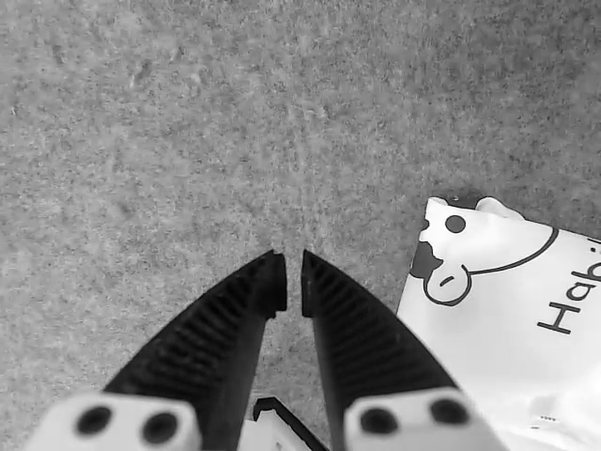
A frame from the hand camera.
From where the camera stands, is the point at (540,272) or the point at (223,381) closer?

point at (223,381)

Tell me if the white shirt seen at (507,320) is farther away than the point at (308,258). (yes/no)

Yes

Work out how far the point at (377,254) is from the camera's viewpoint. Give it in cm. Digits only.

25.4

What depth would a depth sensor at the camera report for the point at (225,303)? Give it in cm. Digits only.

11.1

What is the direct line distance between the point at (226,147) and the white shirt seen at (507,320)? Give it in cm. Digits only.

18.5

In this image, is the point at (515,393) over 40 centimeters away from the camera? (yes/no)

No

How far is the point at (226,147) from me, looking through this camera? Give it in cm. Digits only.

23.9

